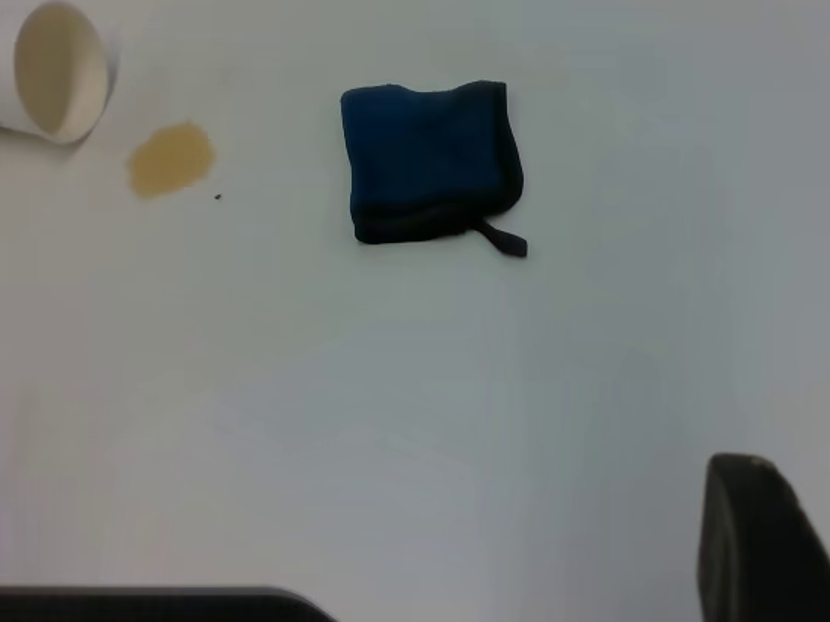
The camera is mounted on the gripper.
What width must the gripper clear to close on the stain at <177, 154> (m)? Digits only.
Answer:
0.055
